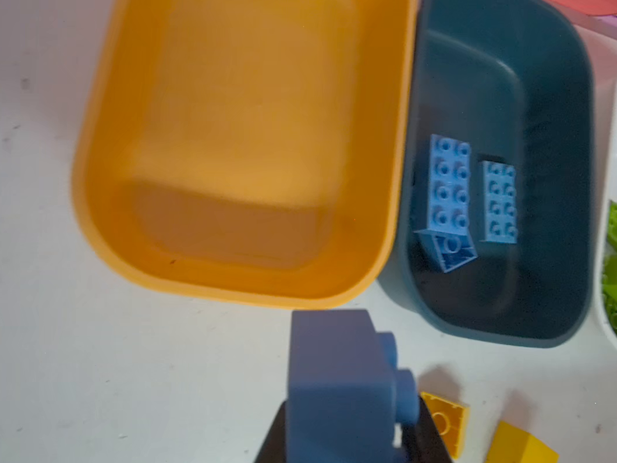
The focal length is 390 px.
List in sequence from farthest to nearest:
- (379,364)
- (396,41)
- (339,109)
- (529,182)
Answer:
(529,182)
(339,109)
(396,41)
(379,364)

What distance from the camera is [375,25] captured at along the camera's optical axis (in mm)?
280

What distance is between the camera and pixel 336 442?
0.072 metres

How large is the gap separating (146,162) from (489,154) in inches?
10.77

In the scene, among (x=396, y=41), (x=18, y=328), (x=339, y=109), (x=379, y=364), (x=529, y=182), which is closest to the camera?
(x=379, y=364)

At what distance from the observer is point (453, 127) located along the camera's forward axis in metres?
0.321

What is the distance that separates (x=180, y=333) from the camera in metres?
0.250

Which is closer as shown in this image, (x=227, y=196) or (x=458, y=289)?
(x=227, y=196)

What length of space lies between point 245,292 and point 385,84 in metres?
0.156

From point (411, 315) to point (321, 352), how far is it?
23.7 centimetres

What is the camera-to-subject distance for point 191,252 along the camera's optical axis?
252 mm

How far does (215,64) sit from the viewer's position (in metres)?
0.266

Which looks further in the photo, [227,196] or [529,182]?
[529,182]

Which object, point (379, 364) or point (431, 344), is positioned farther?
point (431, 344)

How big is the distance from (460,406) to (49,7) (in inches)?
14.11

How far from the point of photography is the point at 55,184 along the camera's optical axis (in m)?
0.238

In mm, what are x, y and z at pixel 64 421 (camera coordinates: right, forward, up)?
(-131, 231, -95)

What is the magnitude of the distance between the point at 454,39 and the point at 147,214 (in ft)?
0.912

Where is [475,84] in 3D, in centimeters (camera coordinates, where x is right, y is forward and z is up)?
(15.1, 33.2, 12.4)

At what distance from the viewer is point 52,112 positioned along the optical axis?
24.0cm

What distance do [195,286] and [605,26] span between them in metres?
0.539

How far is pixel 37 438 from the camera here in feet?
0.746

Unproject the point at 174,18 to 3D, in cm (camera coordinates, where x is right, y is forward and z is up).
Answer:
(-8.8, 25.8, 13.2)
